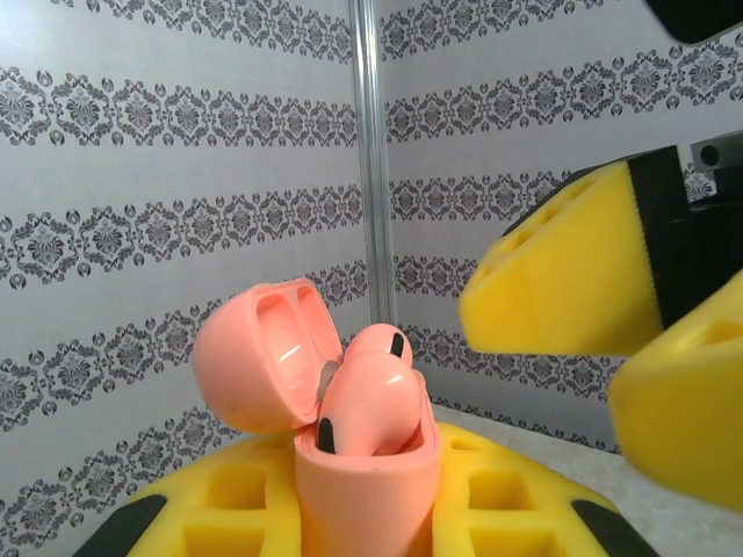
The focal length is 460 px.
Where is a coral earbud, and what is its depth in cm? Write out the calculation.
Pixel: (369, 411)
Edge pixels: (324, 399), (420, 410)
Size in the image = √((420 - 324)² + (410 - 399)²) = 97 px
Actual size ≈ 1.4 cm
Depth = focal length · actual size / size in the image = 460 · 1.4 / 97 = 6.6 cm
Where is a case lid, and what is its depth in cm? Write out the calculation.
Pixel: (264, 348)
Edge pixels: (245, 292), (290, 428)
Size in the image = √((290 - 245)² + (428 - 292)²) = 143 px
Actual size ≈ 2.0 cm
Depth = focal length · actual size / size in the image = 460 · 2.0 / 143 = 6.4 cm
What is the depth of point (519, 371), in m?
0.740
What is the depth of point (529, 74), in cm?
63.1
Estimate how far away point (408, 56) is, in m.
0.740
